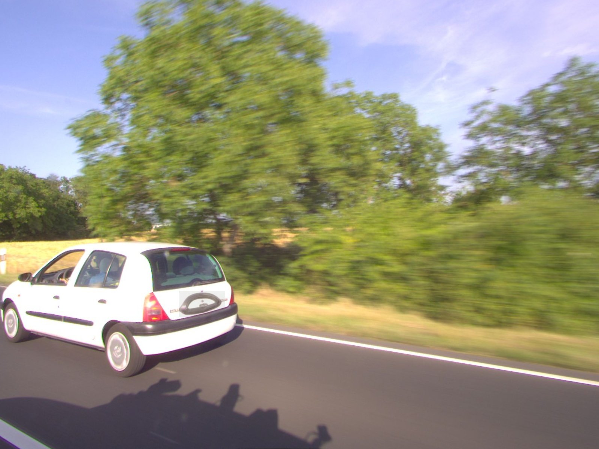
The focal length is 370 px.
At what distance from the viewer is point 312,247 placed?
10365 millimetres

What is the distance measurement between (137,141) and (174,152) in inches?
39.4

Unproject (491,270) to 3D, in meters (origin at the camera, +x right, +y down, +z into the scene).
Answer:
(3.38, 0.79, 6.68)

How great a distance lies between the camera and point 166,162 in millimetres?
9601

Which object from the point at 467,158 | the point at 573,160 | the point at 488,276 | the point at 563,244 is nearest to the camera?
the point at 488,276

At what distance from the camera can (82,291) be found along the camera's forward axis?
417 centimetres

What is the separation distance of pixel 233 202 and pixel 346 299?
3433 mm

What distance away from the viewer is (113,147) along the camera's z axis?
961 cm

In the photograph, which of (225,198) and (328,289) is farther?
(328,289)

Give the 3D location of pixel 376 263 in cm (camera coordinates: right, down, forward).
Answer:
(186, 94, 910)

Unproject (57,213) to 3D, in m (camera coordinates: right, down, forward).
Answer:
(-39.51, -1.77, 57.96)

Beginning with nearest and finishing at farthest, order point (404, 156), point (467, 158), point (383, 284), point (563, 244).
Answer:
point (563, 244) → point (383, 284) → point (467, 158) → point (404, 156)

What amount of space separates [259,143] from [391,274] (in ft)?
13.5

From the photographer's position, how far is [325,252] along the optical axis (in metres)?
9.98

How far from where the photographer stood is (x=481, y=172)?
18552 mm

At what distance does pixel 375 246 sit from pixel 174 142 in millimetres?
5695

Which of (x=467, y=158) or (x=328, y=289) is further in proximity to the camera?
(x=467, y=158)

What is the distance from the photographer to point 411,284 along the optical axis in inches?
321

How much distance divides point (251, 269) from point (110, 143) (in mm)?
5675

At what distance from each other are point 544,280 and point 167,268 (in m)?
6.59

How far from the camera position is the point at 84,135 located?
30.6ft

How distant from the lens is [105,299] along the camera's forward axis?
3.91 meters
